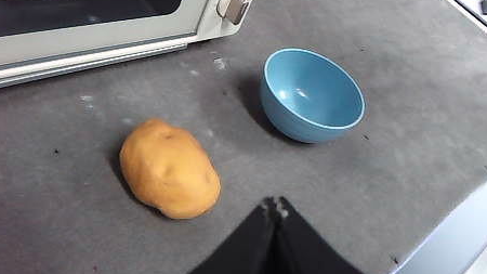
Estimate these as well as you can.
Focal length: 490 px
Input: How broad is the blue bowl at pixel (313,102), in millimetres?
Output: 118 mm
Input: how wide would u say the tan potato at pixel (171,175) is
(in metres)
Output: 0.064 m
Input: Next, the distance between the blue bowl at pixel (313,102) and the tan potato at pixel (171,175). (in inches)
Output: 9.5 in
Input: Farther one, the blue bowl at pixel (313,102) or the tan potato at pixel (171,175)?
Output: the blue bowl
